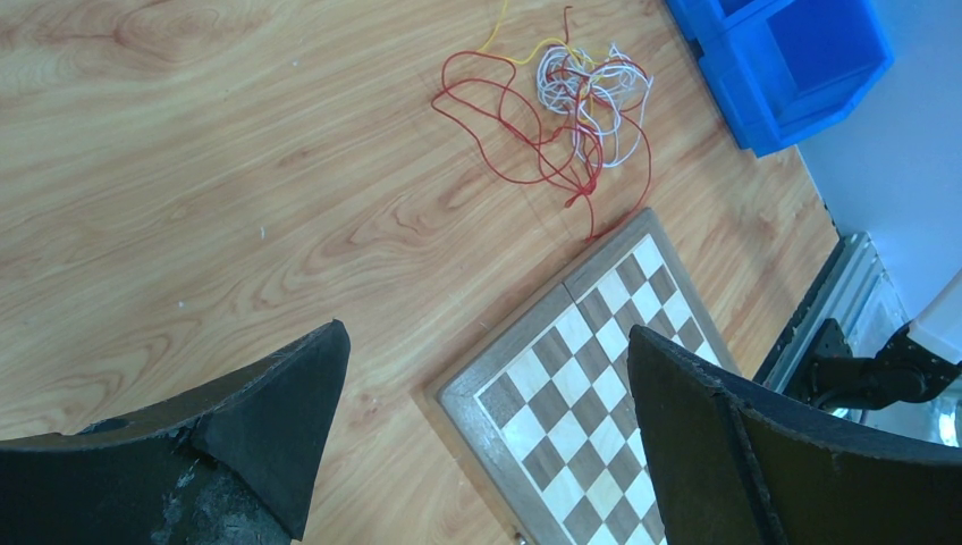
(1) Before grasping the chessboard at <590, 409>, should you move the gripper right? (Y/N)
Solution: Y
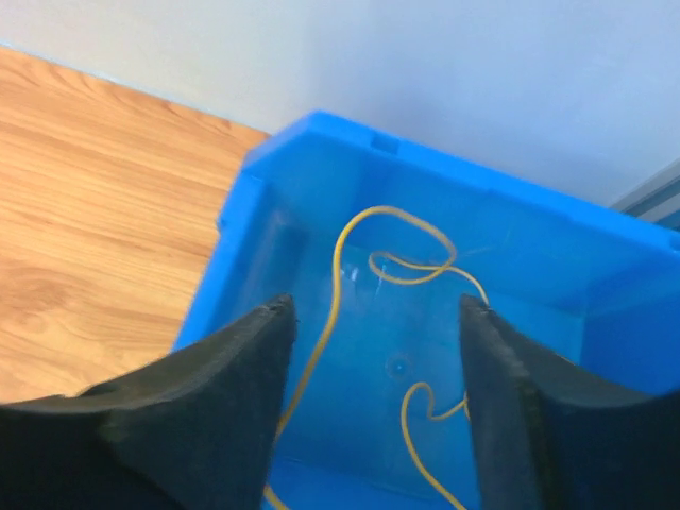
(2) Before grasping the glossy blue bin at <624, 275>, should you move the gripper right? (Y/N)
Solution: Y
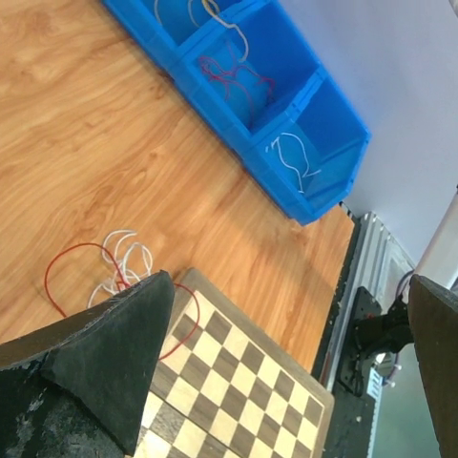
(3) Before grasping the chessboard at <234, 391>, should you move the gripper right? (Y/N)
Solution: N
